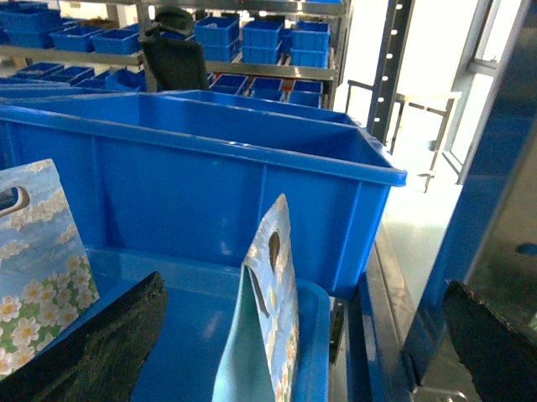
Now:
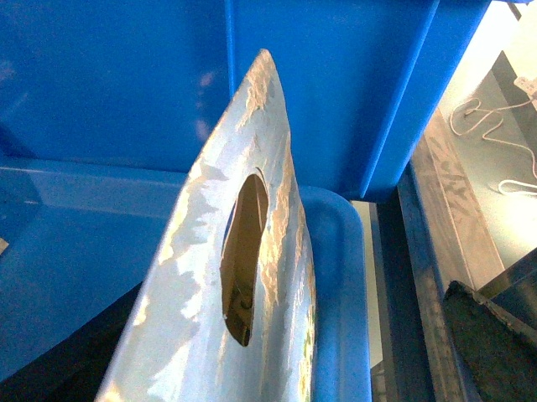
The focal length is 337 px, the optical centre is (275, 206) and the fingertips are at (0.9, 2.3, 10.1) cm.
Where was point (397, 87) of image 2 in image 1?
[347, 224]
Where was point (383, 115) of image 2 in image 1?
[340, 240]
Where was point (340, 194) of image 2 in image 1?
[318, 285]
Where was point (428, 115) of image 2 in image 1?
[368, 243]
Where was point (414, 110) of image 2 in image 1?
[358, 241]
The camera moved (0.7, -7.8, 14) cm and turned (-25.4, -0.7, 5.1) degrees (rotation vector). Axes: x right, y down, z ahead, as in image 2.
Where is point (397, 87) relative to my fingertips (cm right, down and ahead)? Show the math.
Same point in image 1: (347, 224)
Lens distortion: small
Corrected for the turn = (347, 224) rotated by (25.4, 0.7, -5.1) degrees = (352, 60)
Disparity in x = 352 − 397 = -45 px
Pixels from centre = 352 − 275 = 77 px
Depth = (focal length × move right − pixels from centre × move ahead) ÷ disparity = (337 × 0.7 − 77 × 14) ÷ (-45) = (235.9 − 1078) ÷ (-45) = -842.1 ÷ (-45) = 18.7 cm
Right of the camera = (x − centre x) × depth ÷ focal length = (397 − 275) × 18.7 ÷ 337 = 6.8 cm
Down from the camera = (y − centre y) × depth ÷ focal length = (87 − 206) × 18.7 ÷ 337 = -6.6 cm
Offset = (right, down, depth) − fingertips = (6.8, -6.6, 18.7) − (0.9, 2.3, 10.1) = (5.9, -8.9, 8.6) cm
If I closed now, would that point be between the fingertips? no
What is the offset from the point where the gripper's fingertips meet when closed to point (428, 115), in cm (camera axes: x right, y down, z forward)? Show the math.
Same point in image 1: (368, 243)
Lens distortion: small
Corrected for the turn = (368, 243) rotated by (25.4, 0.7, -5.1) degrees = (374, 80)
Disparity in x = 374 − 428 = -54 px
Pixels from centre = 374 − 275 = 99 px
Depth = (focal length × move right − pixels from centre × move ahead) ÷ disparity = (337 × 0.7 − 99 × 14) ÷ (-54) = (235.9 − 1386) ÷ (-54) = -1150.1 ÷ (-54) = 21.3 cm
Right of the camera = (x − centre x) × depth ÷ focal length = (428 − 275) × 21.3 ÷ 337 = 9.7 cm
Down from the camera = (y − centre y) × depth ÷ focal length = (115 − 206) × 21.3 ÷ 337 = -5.8 cm
Offset = (right, down, depth) − fingertips = (9.7, -5.8, 21.3) − (0.9, 2.3, 10.1) = (8.8, -8.1, 11.2) cm
If I closed now, would that point be between the fingertips? no
